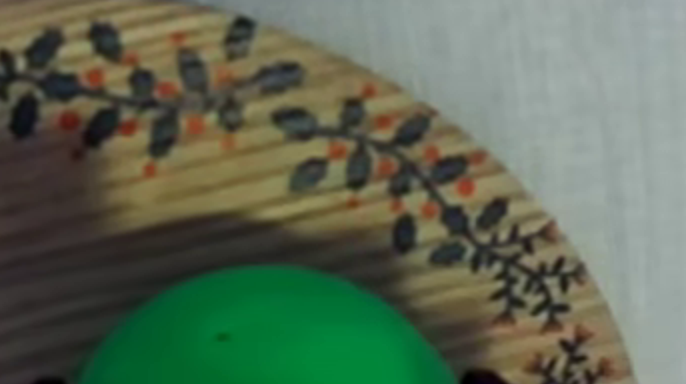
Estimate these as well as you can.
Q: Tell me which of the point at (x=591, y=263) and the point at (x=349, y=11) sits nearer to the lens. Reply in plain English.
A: It looks like the point at (x=349, y=11) is nearer.
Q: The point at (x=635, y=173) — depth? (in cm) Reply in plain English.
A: It's about 19.4 cm away.
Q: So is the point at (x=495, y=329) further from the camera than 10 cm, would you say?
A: yes
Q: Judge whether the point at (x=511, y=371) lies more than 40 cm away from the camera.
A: no
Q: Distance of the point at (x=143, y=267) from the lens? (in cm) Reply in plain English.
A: About 15.0 cm.
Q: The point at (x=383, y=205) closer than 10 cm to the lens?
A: no
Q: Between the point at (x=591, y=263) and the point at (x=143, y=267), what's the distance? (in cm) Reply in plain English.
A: I get 11.2 cm.
